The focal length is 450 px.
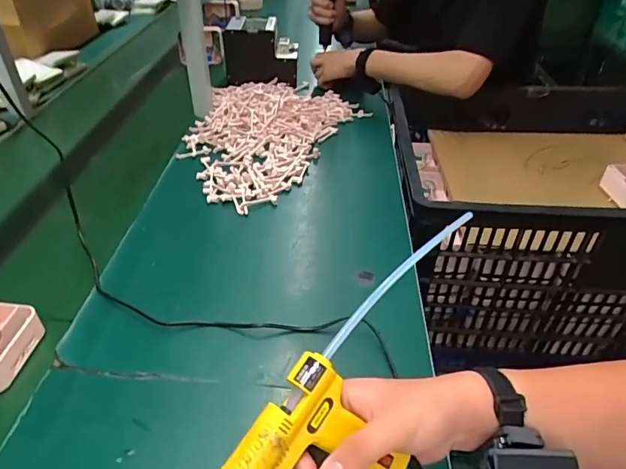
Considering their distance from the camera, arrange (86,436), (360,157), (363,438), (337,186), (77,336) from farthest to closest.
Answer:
1. (360,157)
2. (337,186)
3. (77,336)
4. (86,436)
5. (363,438)

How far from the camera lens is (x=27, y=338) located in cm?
51.7

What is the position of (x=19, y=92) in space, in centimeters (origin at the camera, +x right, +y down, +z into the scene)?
(-66.5, -32.3, 97.5)

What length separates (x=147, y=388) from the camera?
0.48 metres

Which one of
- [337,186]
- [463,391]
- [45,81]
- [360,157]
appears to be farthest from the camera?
[45,81]

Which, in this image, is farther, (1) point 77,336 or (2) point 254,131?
(2) point 254,131

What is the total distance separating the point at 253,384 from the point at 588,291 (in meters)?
0.57

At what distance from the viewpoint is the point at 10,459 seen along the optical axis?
410mm

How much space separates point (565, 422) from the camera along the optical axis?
0.40 m

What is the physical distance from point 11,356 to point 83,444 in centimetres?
15.5

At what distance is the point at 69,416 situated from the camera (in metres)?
0.45

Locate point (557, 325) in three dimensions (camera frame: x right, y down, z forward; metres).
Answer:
(0.424, 0.158, 0.811)

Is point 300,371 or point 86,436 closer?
point 300,371

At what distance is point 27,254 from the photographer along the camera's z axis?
108.2 centimetres

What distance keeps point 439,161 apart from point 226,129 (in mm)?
458

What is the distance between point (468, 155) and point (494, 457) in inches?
29.20

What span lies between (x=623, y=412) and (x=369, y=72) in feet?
2.65

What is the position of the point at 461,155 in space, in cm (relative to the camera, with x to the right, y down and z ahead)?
(31.6, -17.0, 98.4)

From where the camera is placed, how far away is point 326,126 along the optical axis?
3.217 feet

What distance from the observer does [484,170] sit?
3.097 feet

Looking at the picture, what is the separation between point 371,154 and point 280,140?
0.768ft

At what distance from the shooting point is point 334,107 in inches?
41.67

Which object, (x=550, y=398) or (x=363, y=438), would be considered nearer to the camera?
(x=363, y=438)
